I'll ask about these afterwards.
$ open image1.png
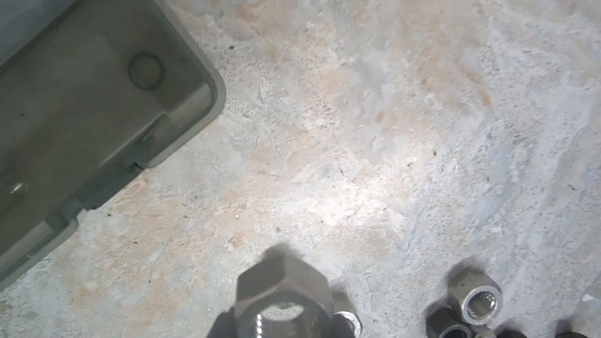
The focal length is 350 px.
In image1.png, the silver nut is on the right.
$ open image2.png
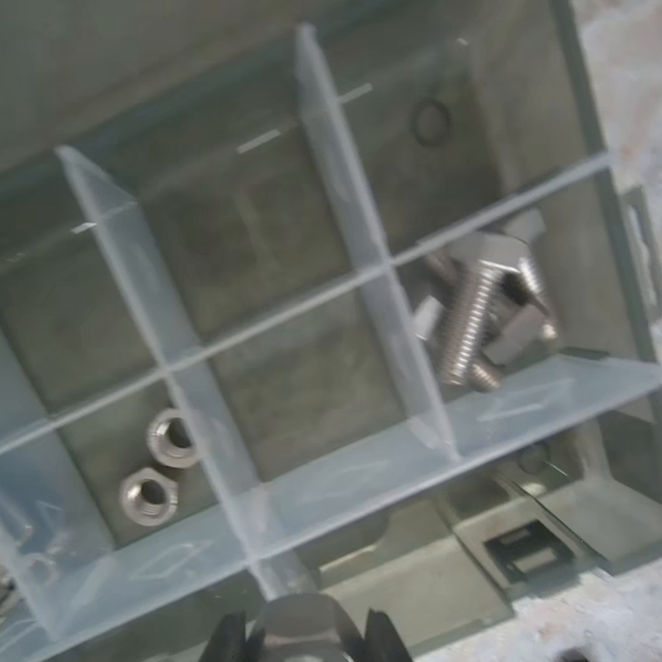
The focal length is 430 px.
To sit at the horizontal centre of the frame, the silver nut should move right.
